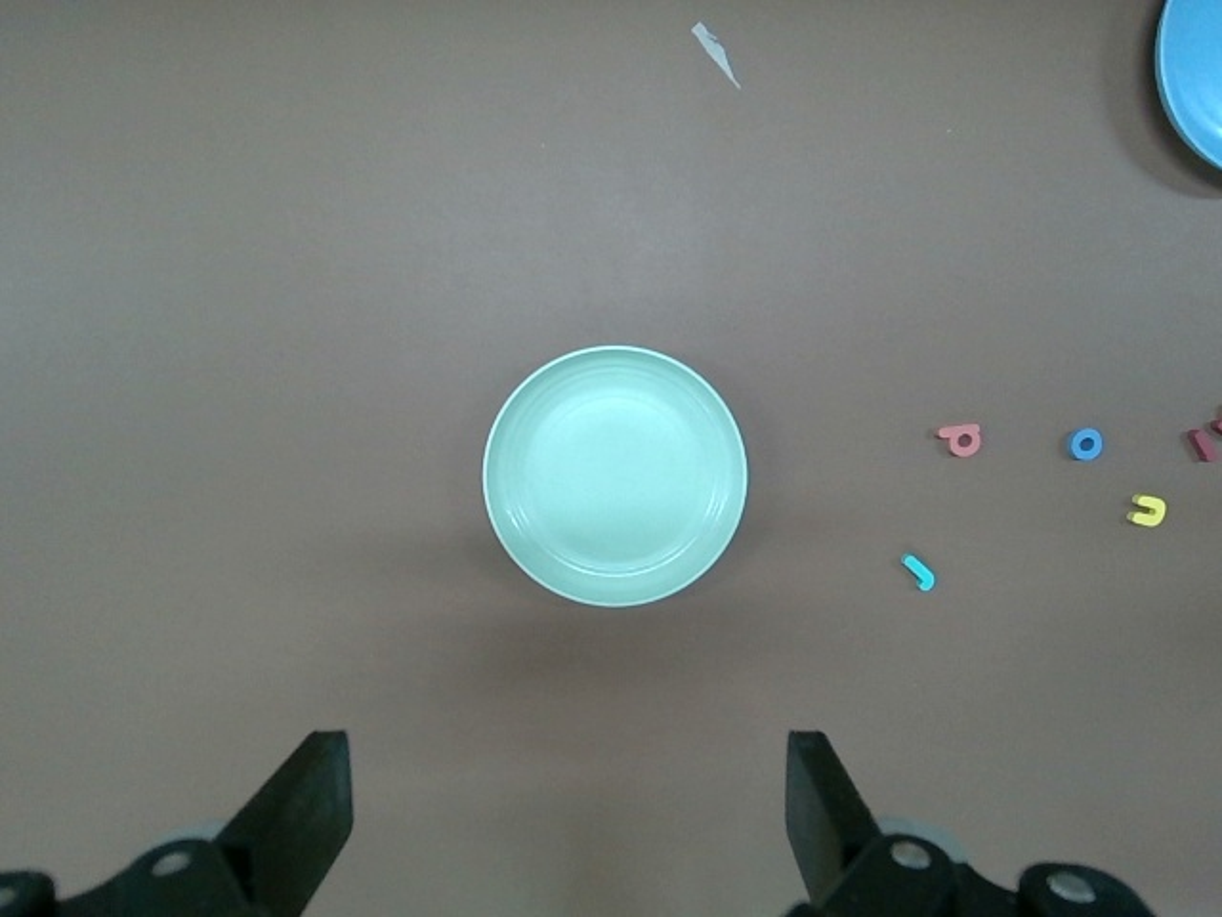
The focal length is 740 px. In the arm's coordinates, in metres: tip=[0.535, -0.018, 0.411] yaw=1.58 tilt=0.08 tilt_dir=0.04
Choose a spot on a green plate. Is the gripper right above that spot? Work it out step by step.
Green plate: at (613, 457)
Going straight down, the gripper lands at: (602, 457)
Offset right in the image ≈ 0.009 m
Offset up in the image ≈ 0.000 m
Image right, in the arm's axes = (cos(yaw), sin(yaw)) = (cos(1.58), sin(1.58)) = (-0.009, 1.000)
Image up, in the arm's axes = (-sin(yaw), cos(yaw)) = (-1.000, -0.009)
Move = offset right · image right + offset up · image up = 0.009 · (-0.009, 1.000) + 0.000 · (-1.000, -0.009) = (0.000, 0.009) m
Target = tip + move = (0.535, -0.018) + (0.000, 0.009) = (0.535, -0.009) m
Length of the move = √(0.000² + 0.009²) = 0.009 m
Lined up (within 0.02 m)? 0.009 < 0.02, so yes
